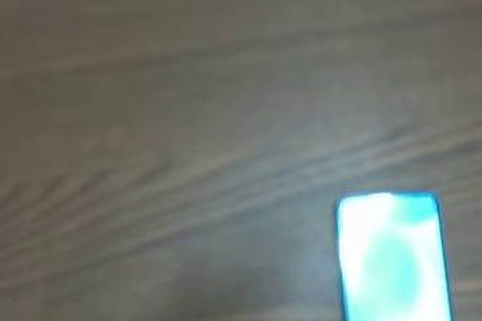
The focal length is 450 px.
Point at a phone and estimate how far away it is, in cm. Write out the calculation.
Position in the image: (392, 258)
Edge pixels: (345, 313), (451, 303)
Size in the image = sqrt((451 - 345)**2 + (313 - 303)**2) = 106 px
Real size ~ 7.5 cm
Distance = focal length * real size / size in the image = 450 * 7.5 / 106 = 31.8 cm
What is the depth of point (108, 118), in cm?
34.8
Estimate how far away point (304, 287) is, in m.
0.326
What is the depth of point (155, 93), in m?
0.352
